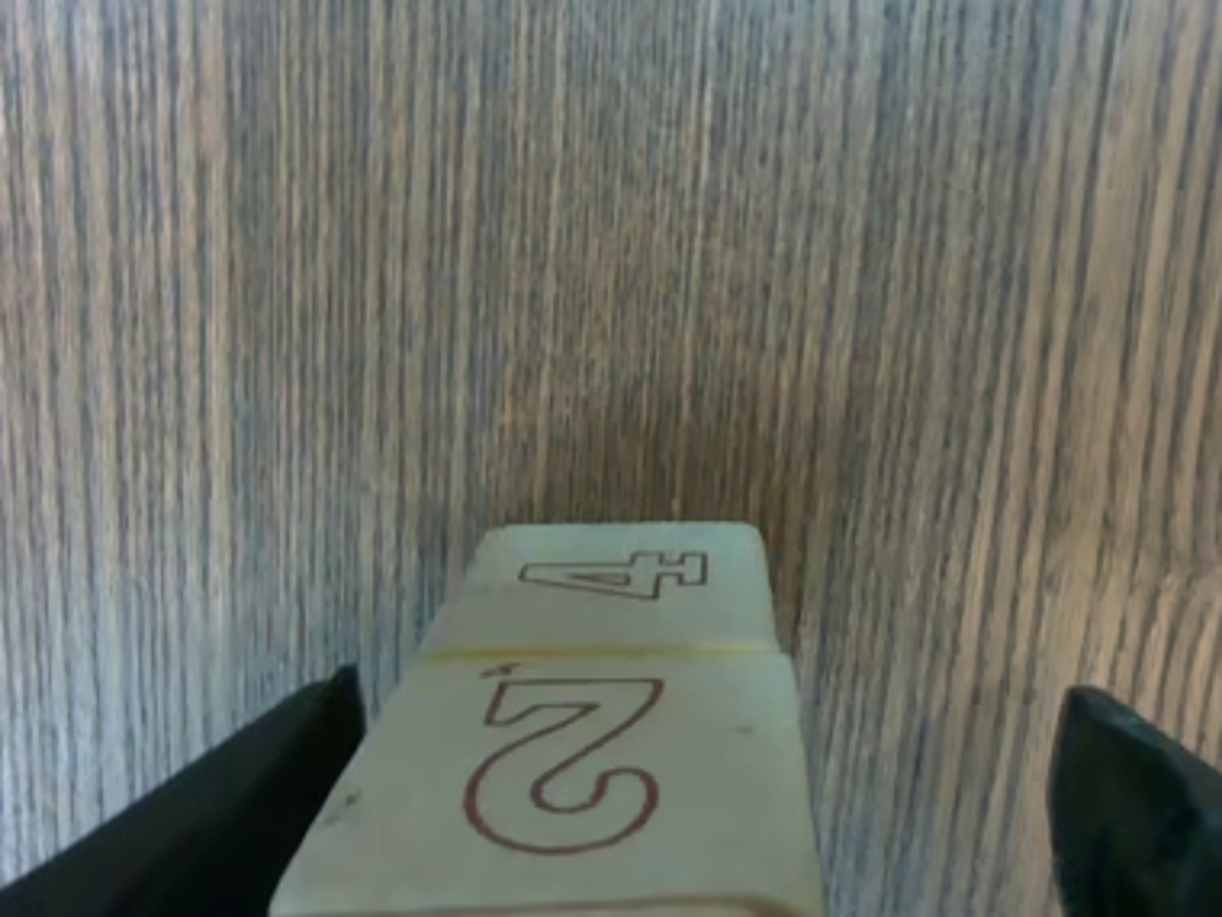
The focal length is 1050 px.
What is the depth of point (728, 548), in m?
0.105
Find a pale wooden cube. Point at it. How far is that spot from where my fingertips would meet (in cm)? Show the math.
Where the fingertips would meet: pixel (705, 737), depth ≈ 9.5 cm
Pale wooden cube: pixel (628, 587), depth ≈ 9.5 cm
Forward = object depth - fingertip depth = 9.5 - 9.5 = 0.0 cm
Right of the fingertips ≈ -0.7 cm
Down from the fingertips ≈ -1.4 cm
Total distance = √(forward² + right² + down²) = √(0.0² + (-0.7)² + (-1.4)²) = 1.6 cm
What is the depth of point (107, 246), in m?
0.109
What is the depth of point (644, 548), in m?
0.105
